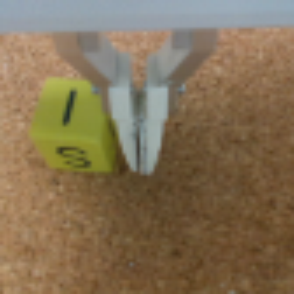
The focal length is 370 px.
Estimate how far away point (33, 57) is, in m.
0.233
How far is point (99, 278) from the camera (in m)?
0.169
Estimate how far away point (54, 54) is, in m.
0.233
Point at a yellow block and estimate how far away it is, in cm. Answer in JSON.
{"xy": [71, 127], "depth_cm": 16.5}
